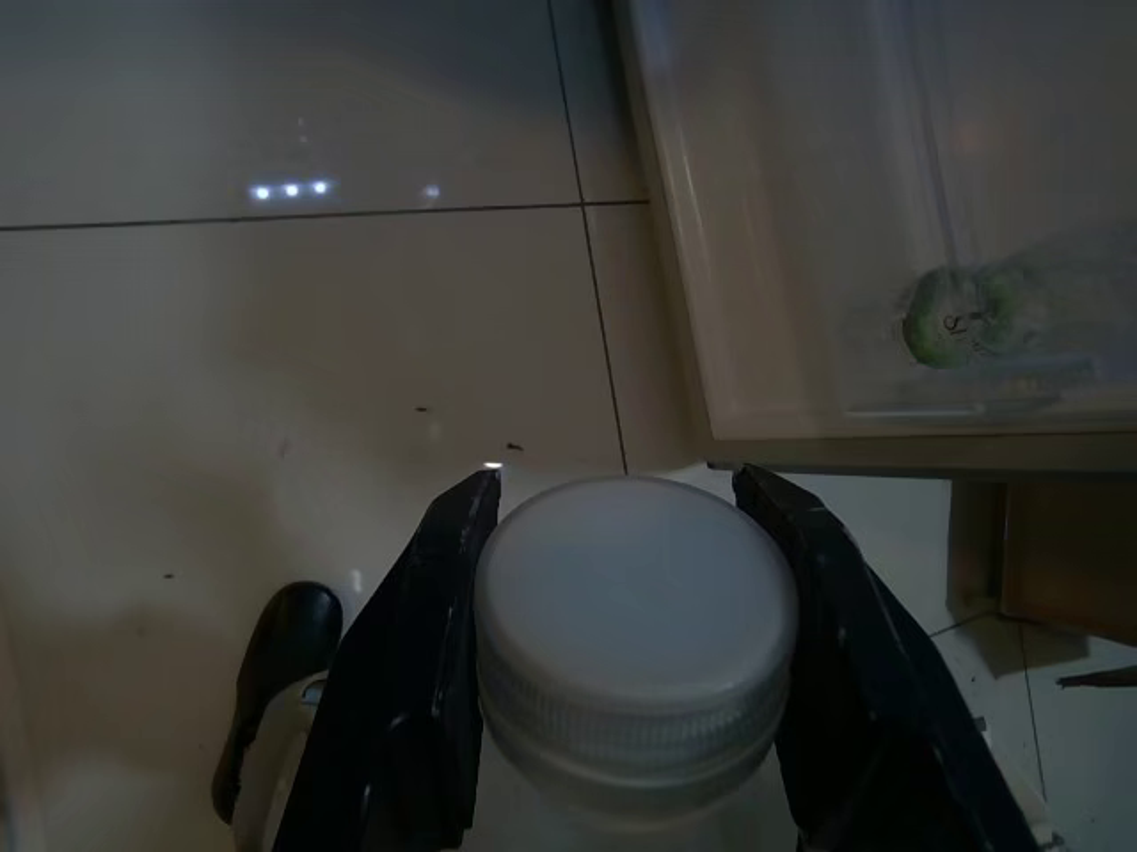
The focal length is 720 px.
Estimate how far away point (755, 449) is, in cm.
73.6
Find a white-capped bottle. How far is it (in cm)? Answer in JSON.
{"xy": [638, 613], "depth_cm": 7.4}
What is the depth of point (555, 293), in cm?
74.5
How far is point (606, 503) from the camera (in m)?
0.090
